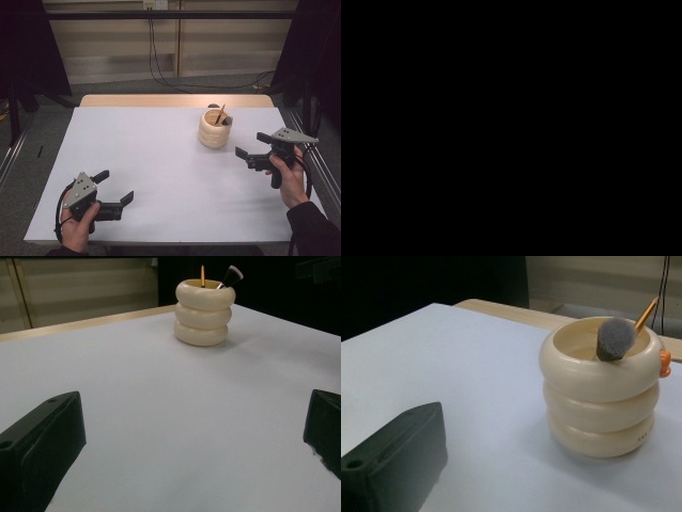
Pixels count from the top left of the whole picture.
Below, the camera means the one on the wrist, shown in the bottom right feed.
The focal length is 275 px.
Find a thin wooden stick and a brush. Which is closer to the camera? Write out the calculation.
Thin wooden stick: pixel (647, 313), depth ≈ 22.6 cm
Brush: pixel (615, 337), depth ≈ 17.2 cm
Comparison: 17.2 < 22.6
Closer: brush
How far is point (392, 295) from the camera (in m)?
0.840
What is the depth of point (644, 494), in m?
0.216
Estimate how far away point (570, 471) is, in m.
0.241
